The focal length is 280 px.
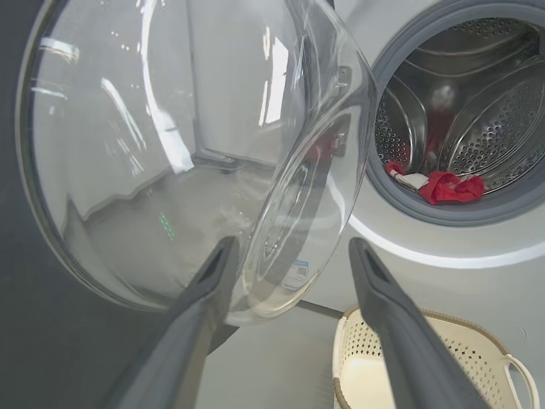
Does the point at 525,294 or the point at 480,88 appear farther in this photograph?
the point at 480,88

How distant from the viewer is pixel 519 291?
1.360ft

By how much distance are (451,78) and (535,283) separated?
450mm

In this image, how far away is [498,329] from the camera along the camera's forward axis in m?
0.465

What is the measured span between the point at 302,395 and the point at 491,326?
370 mm

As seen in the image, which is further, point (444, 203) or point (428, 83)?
point (428, 83)

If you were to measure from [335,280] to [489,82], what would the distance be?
0.515m

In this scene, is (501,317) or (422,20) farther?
(501,317)

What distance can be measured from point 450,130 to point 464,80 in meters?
0.114

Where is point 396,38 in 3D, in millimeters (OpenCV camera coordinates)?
(161, -216, 336)

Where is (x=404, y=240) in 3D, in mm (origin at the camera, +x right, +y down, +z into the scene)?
(235, 64, 472)

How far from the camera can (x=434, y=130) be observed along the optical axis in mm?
639

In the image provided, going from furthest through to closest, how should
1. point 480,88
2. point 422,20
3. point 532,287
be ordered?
1. point 480,88
2. point 532,287
3. point 422,20

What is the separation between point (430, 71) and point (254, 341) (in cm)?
71.7

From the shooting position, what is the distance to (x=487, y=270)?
16.43 inches

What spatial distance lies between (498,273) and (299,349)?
38.9 cm

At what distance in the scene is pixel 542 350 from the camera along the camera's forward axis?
45.1 centimetres

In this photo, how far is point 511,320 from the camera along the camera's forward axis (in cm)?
44.7

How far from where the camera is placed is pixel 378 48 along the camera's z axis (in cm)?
34.9

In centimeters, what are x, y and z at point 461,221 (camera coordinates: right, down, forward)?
(30.3, 2.9, 41.3)

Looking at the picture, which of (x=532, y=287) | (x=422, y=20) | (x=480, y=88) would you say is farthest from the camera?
(x=480, y=88)

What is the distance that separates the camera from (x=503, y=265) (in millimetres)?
404

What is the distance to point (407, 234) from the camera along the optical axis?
46.6 cm
